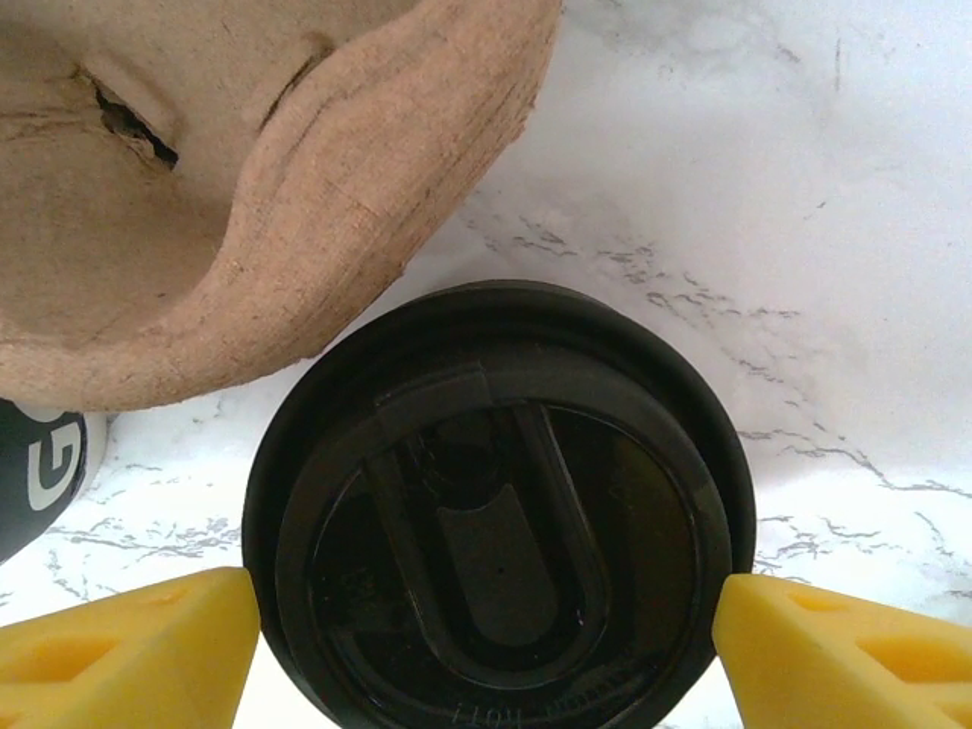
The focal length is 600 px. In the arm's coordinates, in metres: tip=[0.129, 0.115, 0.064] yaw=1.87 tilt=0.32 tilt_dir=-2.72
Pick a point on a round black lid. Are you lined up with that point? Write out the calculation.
Round black lid: at (501, 517)
Going straight down, the gripper lands at: (488, 596)
Error right in the image ≈ 0.002 m
Error up in the image ≈ 0.014 m
Image right, in the arm's axes = (cos(yaw), sin(yaw)) = (cos(1.87), sin(1.87)) = (-0.295, 0.956)
Image up, in the arm's axes = (-sin(yaw), cos(yaw)) = (-0.956, -0.295)
Move = error right × image right + error up × image up = 0.002 × (-0.295, 0.956) + 0.014 × (-0.956, -0.295) = (-0.014, -0.002) m
Target = tip + move = (0.129, 0.115) + (-0.014, -0.002) = (0.115, 0.113) m
Length of the move = √((-0.014)² + (-0.002)²) = 0.014 m
Lined up (within 0.02 m)? 0.014 < 0.02, so yes
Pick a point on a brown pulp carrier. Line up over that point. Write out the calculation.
Brown pulp carrier: at (258, 183)
Going straight down, the gripper lands at: (488, 596)
Error right in the image ≈ -0.024 m
Error up in the image ≈ 0.060 m
Image right, in the arm's axes = (cos(yaw), sin(yaw)) = (cos(1.87), sin(1.87)) = (-0.295, 0.956)
Image up, in the arm's axes = (-sin(yaw), cos(yaw)) = (-0.956, -0.295)
Move = error right × image right + error up × image up = -0.024 × (-0.295, 0.956) + 0.060 × (-0.956, -0.295) = (-0.050, -0.041) m
Target = tip + move = (0.129, 0.115) + (-0.050, -0.041) = (0.079, 0.074) m
Length of the move = √((-0.050)² + (-0.041)²) = 0.065 m
Already lined up (within 0.02 m)? 0.065 ≥ 0.02, so no
